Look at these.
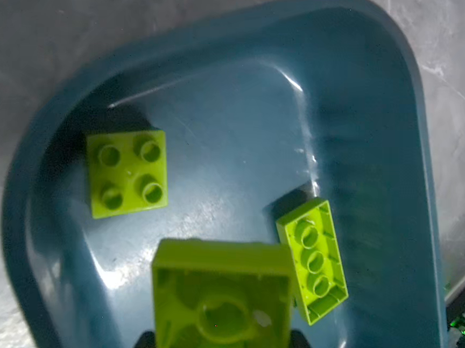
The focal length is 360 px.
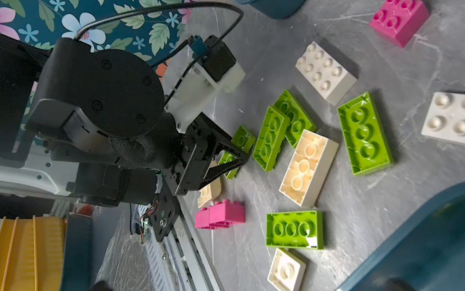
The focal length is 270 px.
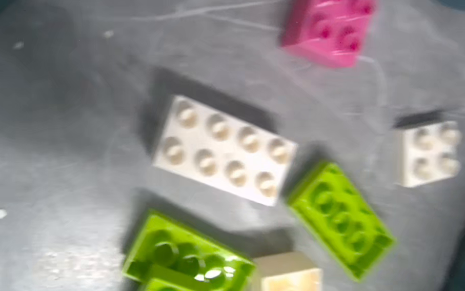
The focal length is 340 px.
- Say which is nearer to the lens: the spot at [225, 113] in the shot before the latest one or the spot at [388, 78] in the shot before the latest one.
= spot at [388, 78] in the shot before the latest one
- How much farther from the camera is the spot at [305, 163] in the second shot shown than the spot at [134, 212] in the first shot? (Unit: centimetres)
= 10
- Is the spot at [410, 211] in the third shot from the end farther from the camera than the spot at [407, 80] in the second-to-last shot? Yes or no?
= no
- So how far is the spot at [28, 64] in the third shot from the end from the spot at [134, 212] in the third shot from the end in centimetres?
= 7
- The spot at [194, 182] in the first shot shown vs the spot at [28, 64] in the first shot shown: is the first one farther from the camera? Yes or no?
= yes
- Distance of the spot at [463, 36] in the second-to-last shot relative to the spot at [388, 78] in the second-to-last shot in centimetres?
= 6
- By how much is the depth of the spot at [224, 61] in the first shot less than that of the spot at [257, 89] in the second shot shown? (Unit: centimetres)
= 20
